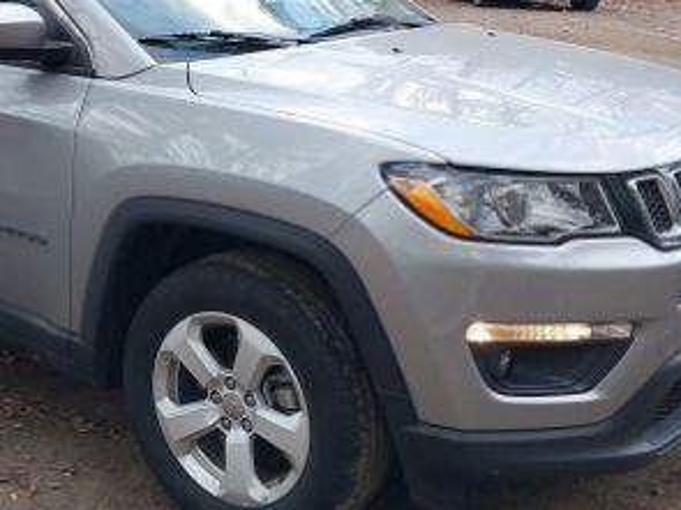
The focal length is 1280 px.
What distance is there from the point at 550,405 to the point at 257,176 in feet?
2.96

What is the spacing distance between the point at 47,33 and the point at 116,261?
0.71 meters

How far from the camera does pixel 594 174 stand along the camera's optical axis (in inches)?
123

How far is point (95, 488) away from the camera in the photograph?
153 inches

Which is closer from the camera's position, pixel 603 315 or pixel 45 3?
pixel 603 315

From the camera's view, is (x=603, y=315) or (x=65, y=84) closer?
(x=603, y=315)

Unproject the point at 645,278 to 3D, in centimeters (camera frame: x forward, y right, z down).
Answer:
(314, 71, 5)

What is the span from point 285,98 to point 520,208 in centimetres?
70

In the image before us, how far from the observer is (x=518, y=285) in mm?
3034

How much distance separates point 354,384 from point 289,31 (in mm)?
1317

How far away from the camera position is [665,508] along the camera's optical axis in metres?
3.91

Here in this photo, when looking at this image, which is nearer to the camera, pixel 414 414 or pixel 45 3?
pixel 414 414

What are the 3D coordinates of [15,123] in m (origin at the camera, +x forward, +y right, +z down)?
(3.73, -0.97, -0.39)

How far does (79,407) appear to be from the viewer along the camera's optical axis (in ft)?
14.7

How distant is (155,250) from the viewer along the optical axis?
3616mm

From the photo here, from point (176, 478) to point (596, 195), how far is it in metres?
1.40

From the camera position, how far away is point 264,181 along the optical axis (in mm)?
3223

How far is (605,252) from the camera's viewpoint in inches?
122

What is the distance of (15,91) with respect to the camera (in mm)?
3756

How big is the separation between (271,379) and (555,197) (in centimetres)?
88

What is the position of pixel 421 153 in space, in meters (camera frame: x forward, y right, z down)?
(3.08, 0.19, -0.24)
